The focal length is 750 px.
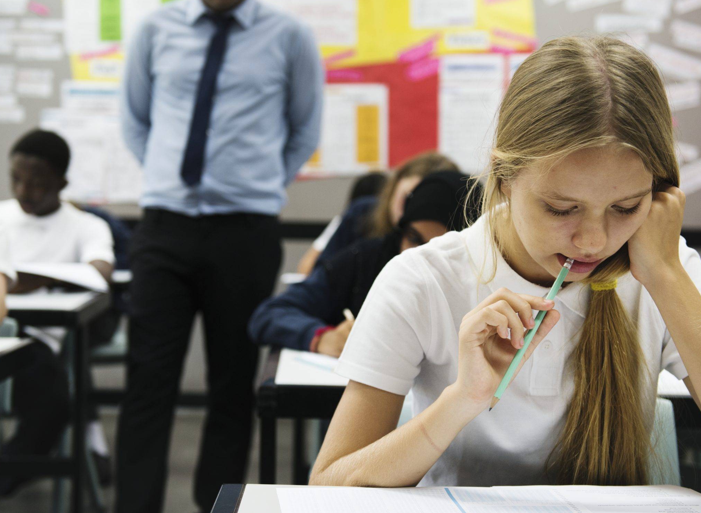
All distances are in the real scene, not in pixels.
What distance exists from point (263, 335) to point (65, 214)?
158 centimetres

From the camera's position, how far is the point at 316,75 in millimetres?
2326

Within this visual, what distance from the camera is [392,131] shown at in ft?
12.4

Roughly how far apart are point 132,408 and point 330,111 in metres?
2.15

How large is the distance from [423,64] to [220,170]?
1.91 meters

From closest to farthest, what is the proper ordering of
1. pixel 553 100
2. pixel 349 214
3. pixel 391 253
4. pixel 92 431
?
pixel 553 100 → pixel 391 253 → pixel 349 214 → pixel 92 431

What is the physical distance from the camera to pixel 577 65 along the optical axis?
0.88 metres

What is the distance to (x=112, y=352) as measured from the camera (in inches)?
111

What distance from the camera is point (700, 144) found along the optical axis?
12.1ft

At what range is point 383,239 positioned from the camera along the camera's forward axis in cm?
184

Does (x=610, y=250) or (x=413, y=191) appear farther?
(x=413, y=191)

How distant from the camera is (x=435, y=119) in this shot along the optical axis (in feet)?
12.4

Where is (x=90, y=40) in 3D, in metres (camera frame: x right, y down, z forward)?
(-1.29, -1.07, 3.78)

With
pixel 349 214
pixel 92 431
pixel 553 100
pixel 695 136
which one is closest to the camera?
pixel 553 100

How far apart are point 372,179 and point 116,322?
124 cm

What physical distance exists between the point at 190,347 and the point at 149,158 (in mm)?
1906

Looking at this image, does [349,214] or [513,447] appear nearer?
[513,447]

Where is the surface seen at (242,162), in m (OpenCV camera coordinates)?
(-0.31, -0.27, 2.18)

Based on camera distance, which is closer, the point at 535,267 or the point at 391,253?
the point at 535,267

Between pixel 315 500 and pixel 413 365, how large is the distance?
0.23 metres

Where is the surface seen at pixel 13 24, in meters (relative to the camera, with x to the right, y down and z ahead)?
(-1.67, -1.15, 3.78)

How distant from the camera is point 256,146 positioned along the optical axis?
2197mm

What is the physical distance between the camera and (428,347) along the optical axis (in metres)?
0.98
